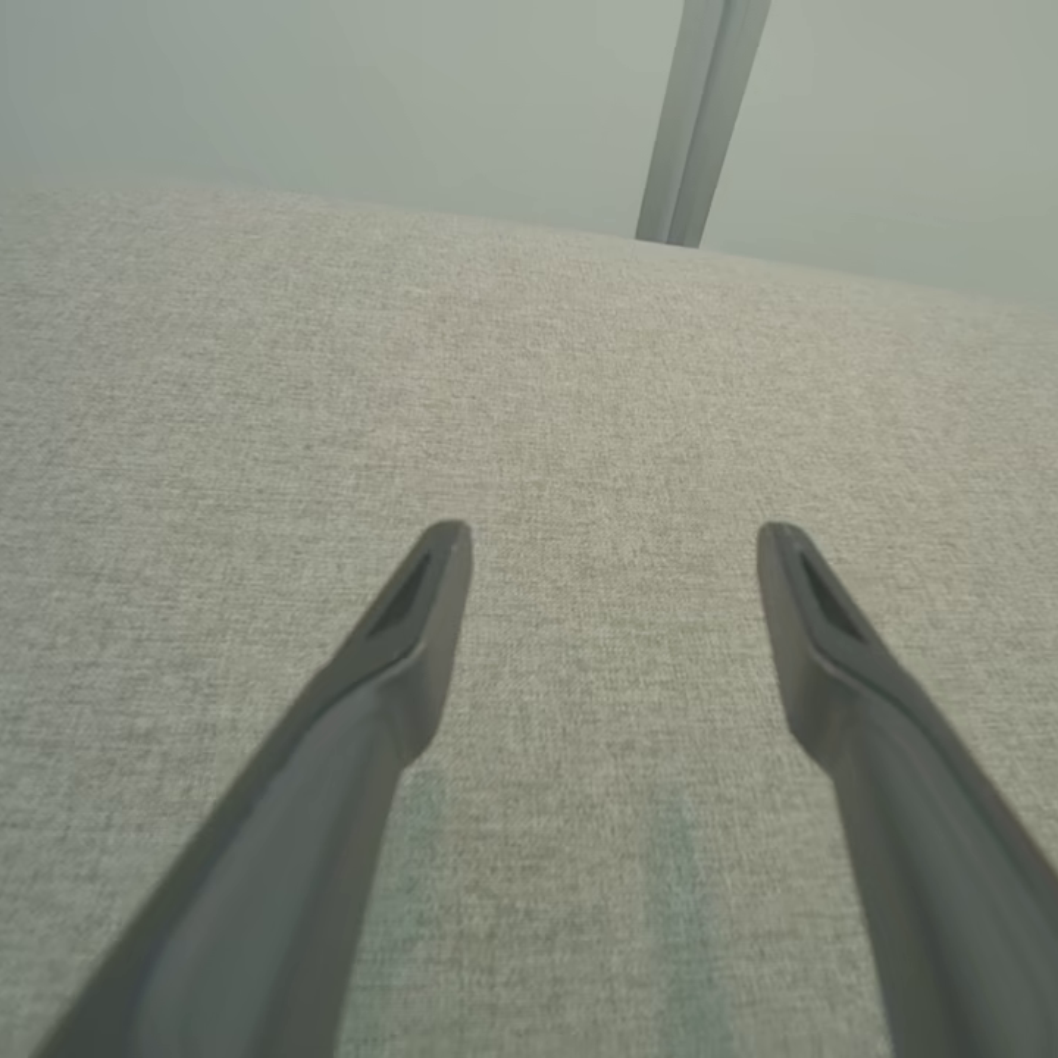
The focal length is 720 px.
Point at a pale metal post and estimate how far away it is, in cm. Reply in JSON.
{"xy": [700, 118], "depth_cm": 63.6}
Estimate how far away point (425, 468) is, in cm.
19.2
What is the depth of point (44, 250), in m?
0.237
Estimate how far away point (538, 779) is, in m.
0.138
